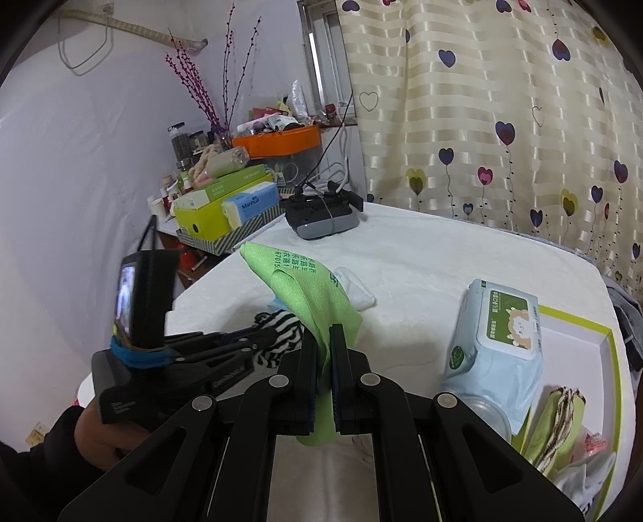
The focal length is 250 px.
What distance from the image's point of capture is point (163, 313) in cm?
12.4

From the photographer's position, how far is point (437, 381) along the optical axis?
21.5cm

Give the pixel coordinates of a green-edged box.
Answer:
(602,345)

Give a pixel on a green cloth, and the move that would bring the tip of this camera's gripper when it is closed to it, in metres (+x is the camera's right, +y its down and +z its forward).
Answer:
(309,297), offset (-0.006, -0.023, -0.010)

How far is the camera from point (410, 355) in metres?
0.247

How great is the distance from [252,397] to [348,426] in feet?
0.104

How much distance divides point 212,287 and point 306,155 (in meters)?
0.586

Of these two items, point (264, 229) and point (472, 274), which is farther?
point (264, 229)

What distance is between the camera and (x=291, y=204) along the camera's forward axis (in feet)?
1.520

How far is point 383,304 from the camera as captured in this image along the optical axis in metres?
0.317

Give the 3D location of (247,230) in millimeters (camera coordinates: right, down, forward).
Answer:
(-170, -92, 563)

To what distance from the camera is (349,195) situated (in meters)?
0.484

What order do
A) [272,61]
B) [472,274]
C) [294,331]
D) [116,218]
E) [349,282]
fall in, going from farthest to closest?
[116,218] > [272,61] > [472,274] > [349,282] > [294,331]

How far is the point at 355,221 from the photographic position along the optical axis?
497mm

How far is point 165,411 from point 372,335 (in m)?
0.231

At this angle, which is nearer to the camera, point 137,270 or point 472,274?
point 137,270

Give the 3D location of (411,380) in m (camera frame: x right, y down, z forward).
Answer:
(0.094, 0.114, 0.224)

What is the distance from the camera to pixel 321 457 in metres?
0.174

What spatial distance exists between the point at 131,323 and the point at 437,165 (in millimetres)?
667
